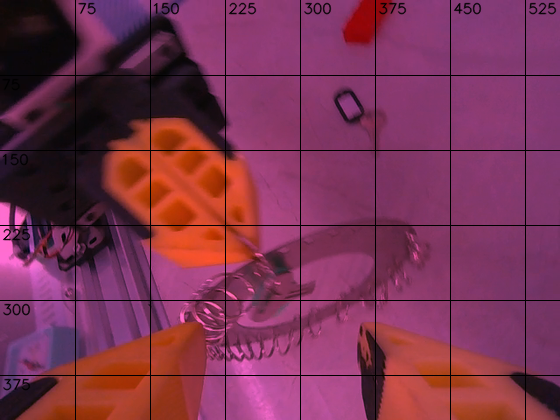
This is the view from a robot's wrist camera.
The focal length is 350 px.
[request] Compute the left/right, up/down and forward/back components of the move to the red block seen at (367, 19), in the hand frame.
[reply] 9.7 cm right; 9.6 cm up; 36.0 cm forward
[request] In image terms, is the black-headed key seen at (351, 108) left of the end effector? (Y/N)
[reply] N
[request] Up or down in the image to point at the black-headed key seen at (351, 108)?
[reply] Up
